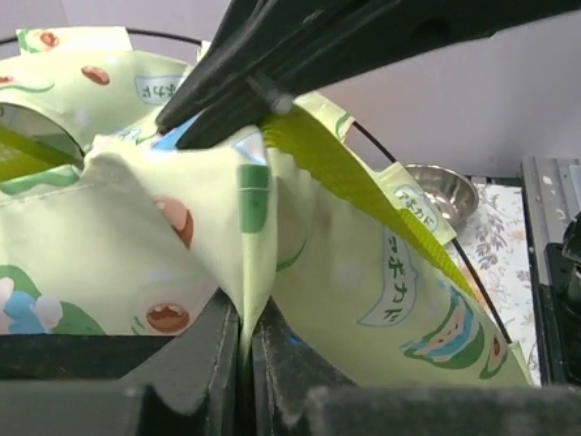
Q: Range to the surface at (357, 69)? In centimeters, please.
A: 13.4
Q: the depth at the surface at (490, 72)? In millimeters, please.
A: 730
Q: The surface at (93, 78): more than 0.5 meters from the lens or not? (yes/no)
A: No
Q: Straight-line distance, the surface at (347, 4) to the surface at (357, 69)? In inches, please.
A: 0.6
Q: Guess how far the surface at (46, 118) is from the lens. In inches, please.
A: 11.1
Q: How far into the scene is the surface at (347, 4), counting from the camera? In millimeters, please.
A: 125
